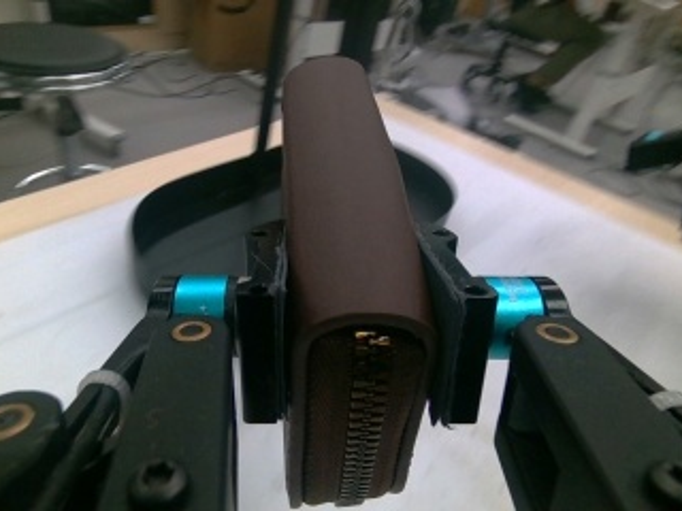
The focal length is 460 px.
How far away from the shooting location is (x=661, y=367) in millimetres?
337

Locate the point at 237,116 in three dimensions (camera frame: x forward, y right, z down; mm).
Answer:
(2056, -468, -630)

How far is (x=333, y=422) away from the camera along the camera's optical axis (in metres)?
0.092

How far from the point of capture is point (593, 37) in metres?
2.700

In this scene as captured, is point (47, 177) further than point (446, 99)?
No

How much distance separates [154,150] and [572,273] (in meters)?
1.600

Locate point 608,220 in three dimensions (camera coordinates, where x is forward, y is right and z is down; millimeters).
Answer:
(503, 277, -37)

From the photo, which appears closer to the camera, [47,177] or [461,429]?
[461,429]

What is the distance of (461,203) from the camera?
0.466 metres

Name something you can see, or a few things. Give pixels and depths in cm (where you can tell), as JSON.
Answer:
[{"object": "tray", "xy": [195, 213], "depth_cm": 35.3}, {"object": "wallet", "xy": [354, 245]}]

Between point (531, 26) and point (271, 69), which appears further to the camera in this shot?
point (531, 26)

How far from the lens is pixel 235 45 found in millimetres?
2338

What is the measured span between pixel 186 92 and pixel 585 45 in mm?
2247

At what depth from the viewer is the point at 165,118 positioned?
1898mm

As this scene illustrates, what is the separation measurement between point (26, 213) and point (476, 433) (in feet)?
1.159

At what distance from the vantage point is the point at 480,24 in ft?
12.512

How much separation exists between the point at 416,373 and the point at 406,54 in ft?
12.339

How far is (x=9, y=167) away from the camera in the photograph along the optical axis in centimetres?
140.8
